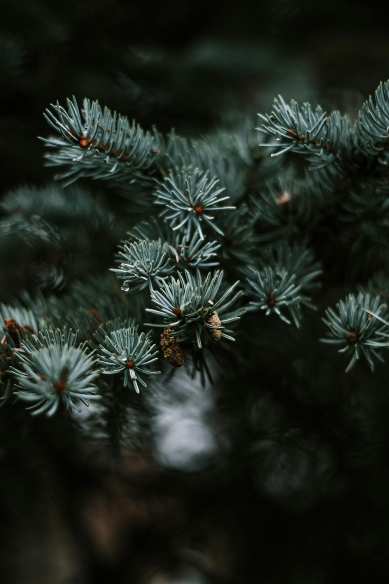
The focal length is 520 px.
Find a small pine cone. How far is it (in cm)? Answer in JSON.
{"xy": [171, 347], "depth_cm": 28.0}
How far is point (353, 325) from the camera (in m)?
0.30
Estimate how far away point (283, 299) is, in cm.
30.8
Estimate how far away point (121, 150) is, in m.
0.32
